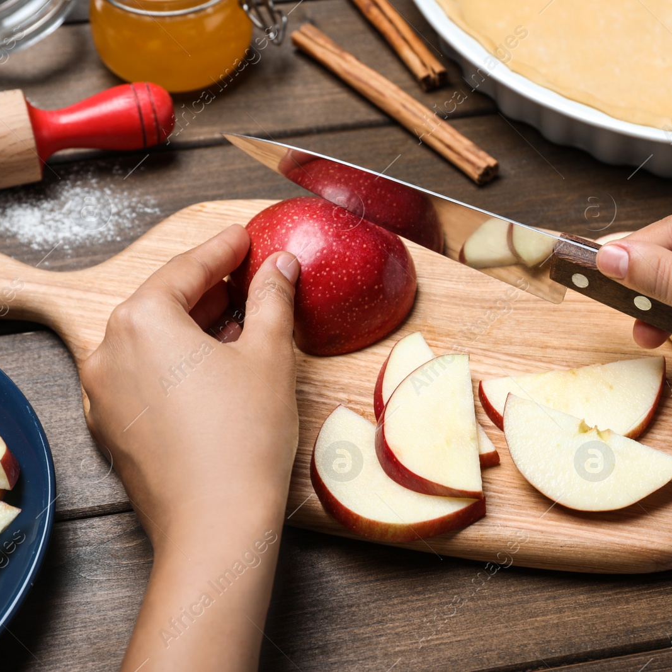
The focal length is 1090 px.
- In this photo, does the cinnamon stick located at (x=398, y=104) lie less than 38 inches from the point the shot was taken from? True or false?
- True
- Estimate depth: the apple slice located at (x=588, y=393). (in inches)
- 17.6 inches
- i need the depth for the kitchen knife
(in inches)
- 17.3 inches
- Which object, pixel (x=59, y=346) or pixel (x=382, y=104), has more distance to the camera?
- Pixel (x=382, y=104)
